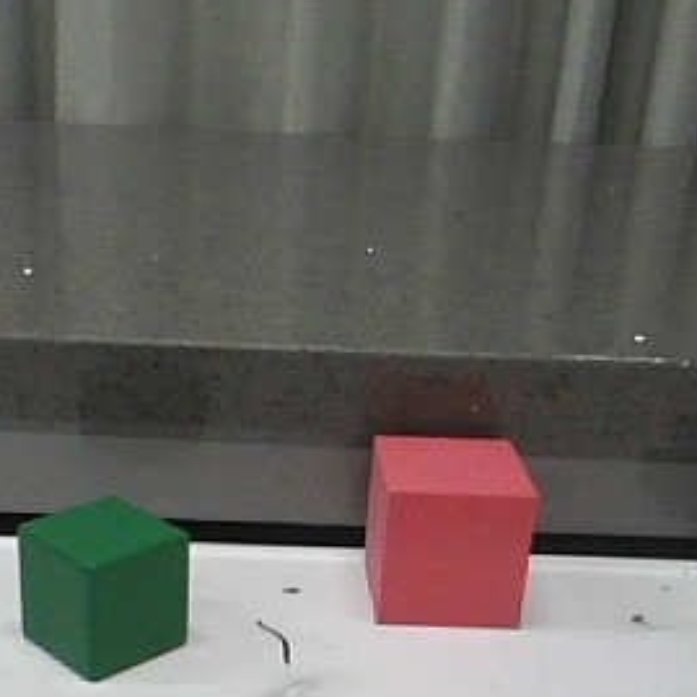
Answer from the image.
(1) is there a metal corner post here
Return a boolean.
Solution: false
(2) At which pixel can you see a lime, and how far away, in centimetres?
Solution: There isn't a lime in this view.
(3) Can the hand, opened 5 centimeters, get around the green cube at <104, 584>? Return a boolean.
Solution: false
